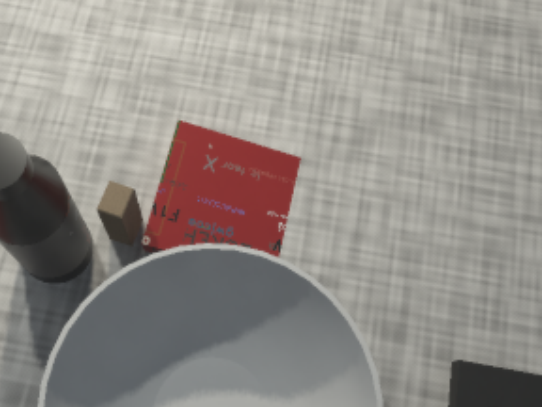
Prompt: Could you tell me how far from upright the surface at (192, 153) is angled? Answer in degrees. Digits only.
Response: 80

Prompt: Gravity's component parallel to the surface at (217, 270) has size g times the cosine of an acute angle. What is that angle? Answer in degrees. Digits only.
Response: 21

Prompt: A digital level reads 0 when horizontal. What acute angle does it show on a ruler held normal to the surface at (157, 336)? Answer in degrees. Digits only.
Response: 47

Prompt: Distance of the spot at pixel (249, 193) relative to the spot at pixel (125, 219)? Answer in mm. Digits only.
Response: 93

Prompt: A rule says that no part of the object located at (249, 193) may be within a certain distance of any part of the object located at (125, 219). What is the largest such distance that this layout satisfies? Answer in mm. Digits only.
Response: 6

